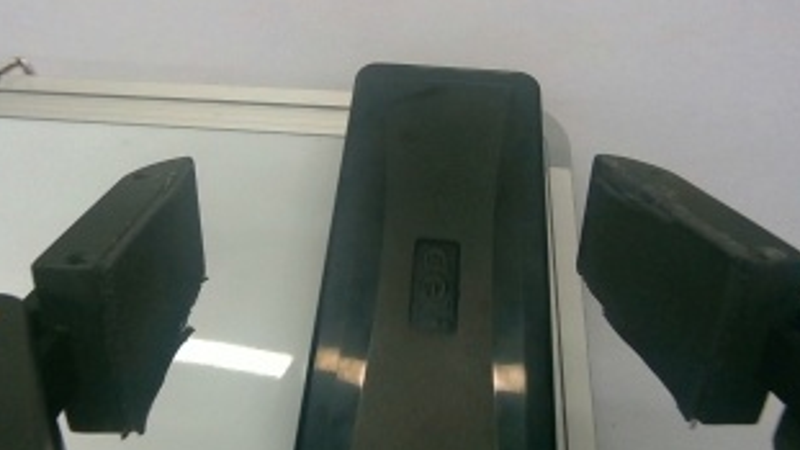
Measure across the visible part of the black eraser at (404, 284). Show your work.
True size ~ 4.9 cm
Edge pixels: (323, 285), (549, 283)
Size in pixels = sqrt((549 - 323)**2 + (285 - 283)**2) = 226 px
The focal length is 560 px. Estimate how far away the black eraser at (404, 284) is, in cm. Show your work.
Distance from the camera = focal length * true size / size in pixels = 560 * 4.9 / 226 = 12.1 cm
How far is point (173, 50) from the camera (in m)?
0.215
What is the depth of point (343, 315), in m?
0.120
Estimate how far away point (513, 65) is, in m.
0.203
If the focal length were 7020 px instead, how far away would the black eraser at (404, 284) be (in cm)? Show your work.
Distance from the camera = focal length * true size / size in pixels = 7020 * 4.9 / 226 = 152.2 cm
